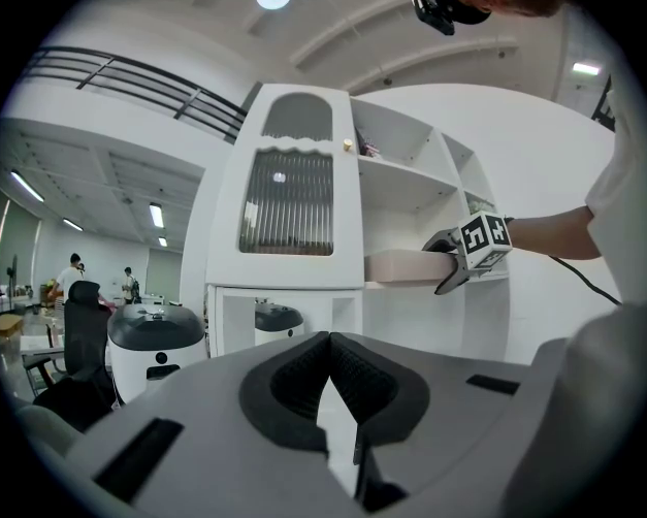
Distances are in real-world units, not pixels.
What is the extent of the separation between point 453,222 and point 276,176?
1.880ft

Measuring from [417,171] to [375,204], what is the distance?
0.701 ft

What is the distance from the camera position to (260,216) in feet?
0.938

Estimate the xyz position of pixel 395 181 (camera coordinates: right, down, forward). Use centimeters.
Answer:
(22.2, -24.0, 42.3)

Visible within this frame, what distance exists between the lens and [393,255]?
27.5 centimetres

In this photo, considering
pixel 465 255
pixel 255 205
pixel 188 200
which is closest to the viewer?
pixel 465 255

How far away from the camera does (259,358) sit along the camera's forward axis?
71 mm

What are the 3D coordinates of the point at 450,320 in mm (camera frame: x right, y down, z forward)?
(665, 328, 653)

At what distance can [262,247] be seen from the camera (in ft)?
0.912

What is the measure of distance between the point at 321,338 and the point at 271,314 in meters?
1.087

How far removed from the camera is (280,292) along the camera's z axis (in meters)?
0.278

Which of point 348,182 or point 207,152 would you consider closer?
point 348,182

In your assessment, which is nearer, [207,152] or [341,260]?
[341,260]

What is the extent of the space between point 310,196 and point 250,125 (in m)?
0.272

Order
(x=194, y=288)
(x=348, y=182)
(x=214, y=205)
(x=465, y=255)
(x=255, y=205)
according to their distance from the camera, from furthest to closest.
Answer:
1. (x=214, y=205)
2. (x=194, y=288)
3. (x=348, y=182)
4. (x=255, y=205)
5. (x=465, y=255)

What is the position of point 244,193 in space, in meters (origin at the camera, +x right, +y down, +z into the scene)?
(-0.161, -0.132, 0.282)

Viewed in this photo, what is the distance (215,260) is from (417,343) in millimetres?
844

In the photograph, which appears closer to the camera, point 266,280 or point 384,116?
point 266,280

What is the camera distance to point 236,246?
0.268 meters

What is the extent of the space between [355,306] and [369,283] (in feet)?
0.184

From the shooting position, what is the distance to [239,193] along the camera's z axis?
28.0cm

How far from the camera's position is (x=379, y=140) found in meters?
0.567

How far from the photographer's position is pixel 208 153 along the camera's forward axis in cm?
127.3
